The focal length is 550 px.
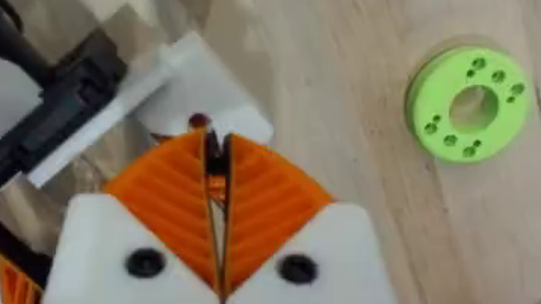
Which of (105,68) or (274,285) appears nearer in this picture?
(274,285)

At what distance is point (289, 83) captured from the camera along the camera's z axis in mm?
416

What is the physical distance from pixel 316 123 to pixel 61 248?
12.20 inches

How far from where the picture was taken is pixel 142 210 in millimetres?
160

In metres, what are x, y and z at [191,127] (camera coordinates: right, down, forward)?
(-0.033, -0.010, 0.229)

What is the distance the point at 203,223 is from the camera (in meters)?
0.160

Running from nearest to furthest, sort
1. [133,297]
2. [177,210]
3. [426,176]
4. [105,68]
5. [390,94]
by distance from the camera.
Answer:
[133,297]
[177,210]
[105,68]
[390,94]
[426,176]

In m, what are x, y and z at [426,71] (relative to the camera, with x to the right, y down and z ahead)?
(0.114, -0.059, 0.419)

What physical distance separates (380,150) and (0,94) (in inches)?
12.74

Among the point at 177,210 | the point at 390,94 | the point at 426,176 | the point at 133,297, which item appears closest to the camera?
the point at 133,297

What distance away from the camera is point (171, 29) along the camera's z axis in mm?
386

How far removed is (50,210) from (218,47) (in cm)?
18.4

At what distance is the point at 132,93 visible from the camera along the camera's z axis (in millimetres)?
204

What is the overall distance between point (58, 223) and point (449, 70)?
0.318 metres

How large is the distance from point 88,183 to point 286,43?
0.609 feet

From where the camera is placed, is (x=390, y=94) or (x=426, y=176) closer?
(x=390, y=94)

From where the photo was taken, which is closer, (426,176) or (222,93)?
(222,93)

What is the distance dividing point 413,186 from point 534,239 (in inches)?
4.88

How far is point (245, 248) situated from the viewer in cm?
15.5

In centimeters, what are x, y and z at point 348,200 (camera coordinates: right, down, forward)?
(6.2, 3.9, 46.1)

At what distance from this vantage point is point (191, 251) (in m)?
0.149

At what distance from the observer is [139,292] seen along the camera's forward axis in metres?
0.129

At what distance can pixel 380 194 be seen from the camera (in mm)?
464
